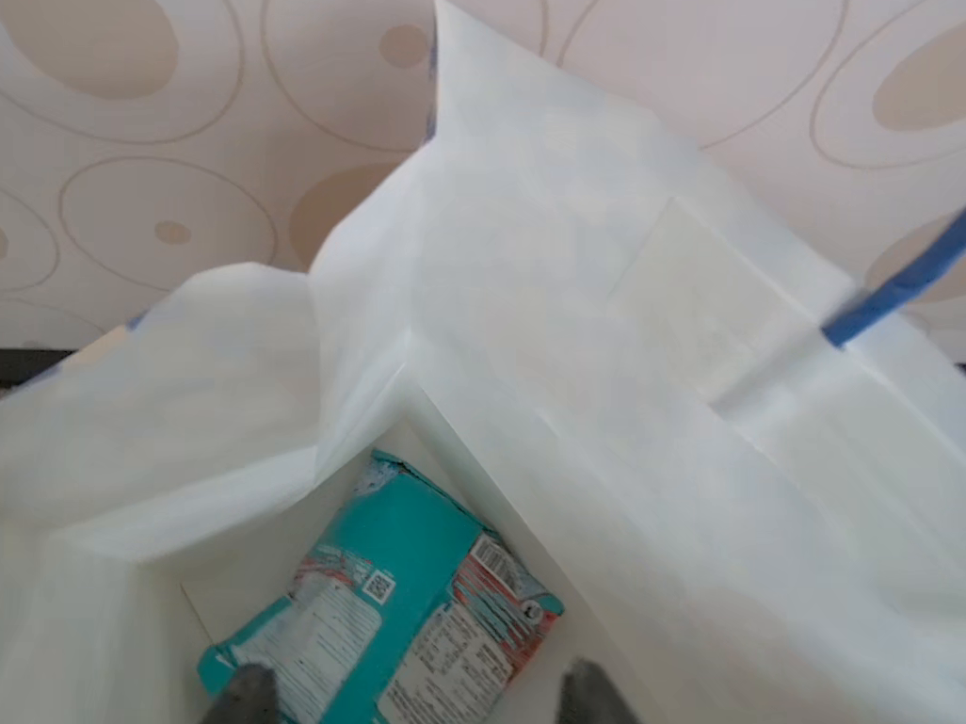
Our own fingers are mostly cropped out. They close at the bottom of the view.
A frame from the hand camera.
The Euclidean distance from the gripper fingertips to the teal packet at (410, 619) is 19.6 cm.
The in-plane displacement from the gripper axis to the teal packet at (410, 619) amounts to 0.4 cm to the left and 14.2 cm down.
